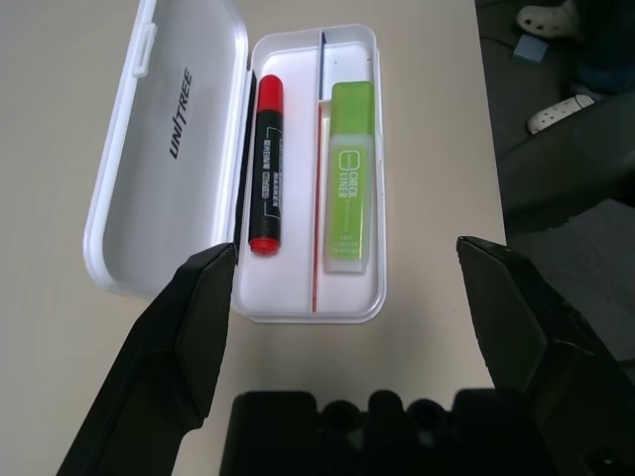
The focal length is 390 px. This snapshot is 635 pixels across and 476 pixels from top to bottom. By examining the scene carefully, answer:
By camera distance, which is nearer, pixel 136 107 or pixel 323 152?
pixel 136 107

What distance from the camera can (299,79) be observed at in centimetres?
27.1

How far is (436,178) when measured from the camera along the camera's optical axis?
23.0 cm

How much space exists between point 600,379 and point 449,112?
0.21m

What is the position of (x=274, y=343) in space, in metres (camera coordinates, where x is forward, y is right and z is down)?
(0.212, -0.023, 0.058)

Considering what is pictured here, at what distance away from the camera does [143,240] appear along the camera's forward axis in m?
0.17

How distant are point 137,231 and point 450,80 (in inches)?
8.23

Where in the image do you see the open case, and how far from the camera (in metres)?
(158, 178), 0.181 metres

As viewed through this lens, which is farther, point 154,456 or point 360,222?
point 360,222

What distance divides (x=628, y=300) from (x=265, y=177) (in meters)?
0.98

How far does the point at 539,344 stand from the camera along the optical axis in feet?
0.25

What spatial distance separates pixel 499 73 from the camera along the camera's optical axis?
1.10 meters

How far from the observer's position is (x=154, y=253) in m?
0.17

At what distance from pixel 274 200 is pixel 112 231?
0.323ft

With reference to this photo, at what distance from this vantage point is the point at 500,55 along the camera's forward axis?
1.11m

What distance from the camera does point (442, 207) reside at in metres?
0.22

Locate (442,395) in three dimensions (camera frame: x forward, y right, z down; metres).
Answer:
(0.189, 0.061, 0.077)

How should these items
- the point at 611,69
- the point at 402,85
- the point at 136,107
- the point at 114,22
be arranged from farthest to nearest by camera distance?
the point at 611,69 > the point at 114,22 > the point at 402,85 > the point at 136,107
